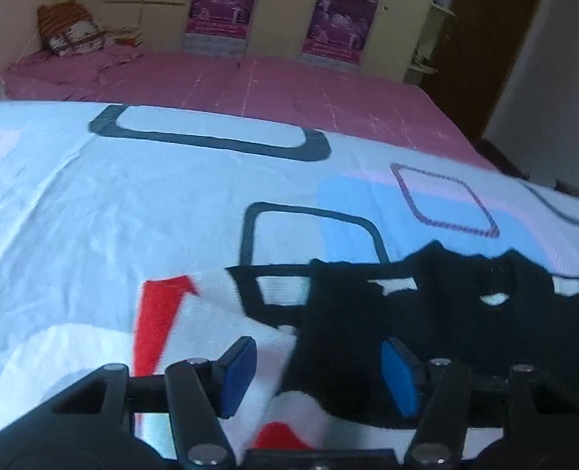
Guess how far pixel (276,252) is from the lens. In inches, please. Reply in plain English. Pixel (276,252) is at a depth of 9.5 inches.
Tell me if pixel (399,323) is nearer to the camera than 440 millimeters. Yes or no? Yes
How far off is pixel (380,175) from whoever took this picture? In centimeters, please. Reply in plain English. From the viewpoint of this photo, pixel (380,175) is 36.7 centimeters away.
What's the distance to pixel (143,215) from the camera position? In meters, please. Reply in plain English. From the lens, pixel (143,215) is about 0.239 meters away.
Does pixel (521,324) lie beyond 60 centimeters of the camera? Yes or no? No
